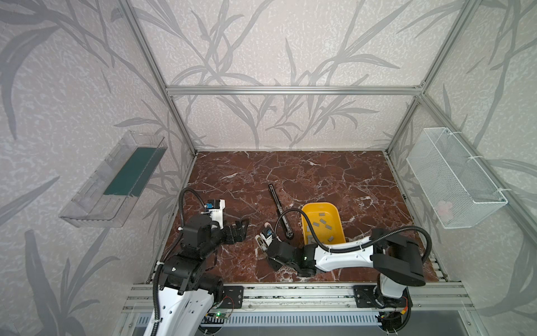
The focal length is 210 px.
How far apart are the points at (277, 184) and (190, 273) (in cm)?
65.9
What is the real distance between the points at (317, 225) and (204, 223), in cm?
55.8
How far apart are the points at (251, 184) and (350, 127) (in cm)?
63.5
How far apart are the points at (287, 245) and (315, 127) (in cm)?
73.3
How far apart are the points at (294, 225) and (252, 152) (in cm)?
51.7
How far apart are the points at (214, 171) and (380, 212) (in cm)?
88.2
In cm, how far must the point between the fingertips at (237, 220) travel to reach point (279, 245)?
19.1
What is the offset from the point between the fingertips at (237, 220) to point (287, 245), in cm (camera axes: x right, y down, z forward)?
17.4, 4.9, -10.6
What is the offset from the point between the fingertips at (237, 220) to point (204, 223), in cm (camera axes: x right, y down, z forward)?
-4.0, -4.5, -20.6
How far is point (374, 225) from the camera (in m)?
0.94
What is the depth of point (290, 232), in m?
0.89
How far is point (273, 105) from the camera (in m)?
1.05
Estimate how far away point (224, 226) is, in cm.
62.8
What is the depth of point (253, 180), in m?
1.10
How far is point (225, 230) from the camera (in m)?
0.63
